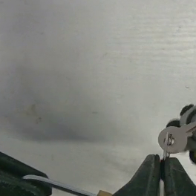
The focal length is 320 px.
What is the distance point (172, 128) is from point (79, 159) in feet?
0.383

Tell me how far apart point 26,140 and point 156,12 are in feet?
0.504

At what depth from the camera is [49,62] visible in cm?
26.0

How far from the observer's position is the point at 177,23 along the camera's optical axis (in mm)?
199

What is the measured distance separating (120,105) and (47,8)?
0.296ft

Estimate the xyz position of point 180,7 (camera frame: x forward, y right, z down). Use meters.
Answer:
(0.197, 0.051, -0.056)

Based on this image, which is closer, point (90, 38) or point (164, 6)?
point (164, 6)

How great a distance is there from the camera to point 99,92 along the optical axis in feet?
0.781

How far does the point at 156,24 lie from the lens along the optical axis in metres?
0.207

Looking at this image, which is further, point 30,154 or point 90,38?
point 30,154

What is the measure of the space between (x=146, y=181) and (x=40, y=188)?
10.2cm

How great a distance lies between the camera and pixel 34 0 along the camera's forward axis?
259 millimetres

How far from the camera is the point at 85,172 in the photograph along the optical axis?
256mm

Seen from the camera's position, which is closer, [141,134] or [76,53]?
[141,134]

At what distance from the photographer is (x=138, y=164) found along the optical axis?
0.228 meters

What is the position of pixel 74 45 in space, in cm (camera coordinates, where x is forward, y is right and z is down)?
(24.5, -1.5, -3.7)

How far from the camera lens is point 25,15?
0.266m
